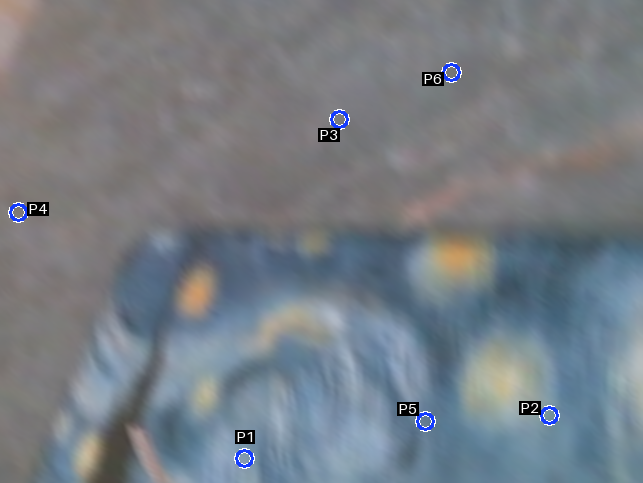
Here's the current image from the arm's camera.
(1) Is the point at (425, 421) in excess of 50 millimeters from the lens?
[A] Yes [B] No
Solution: [A]
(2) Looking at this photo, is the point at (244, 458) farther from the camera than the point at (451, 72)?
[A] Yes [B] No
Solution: [B]
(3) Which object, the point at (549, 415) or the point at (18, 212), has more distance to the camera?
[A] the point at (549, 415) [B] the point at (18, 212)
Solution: [B]
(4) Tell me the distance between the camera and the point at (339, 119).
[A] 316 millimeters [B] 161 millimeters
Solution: [A]
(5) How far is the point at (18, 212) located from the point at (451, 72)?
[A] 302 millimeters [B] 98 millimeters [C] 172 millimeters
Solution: [A]
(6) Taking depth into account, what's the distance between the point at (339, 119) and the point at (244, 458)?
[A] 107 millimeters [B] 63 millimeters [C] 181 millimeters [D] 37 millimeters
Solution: [C]
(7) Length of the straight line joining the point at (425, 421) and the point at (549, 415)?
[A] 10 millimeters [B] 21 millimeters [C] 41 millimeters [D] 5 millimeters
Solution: [B]
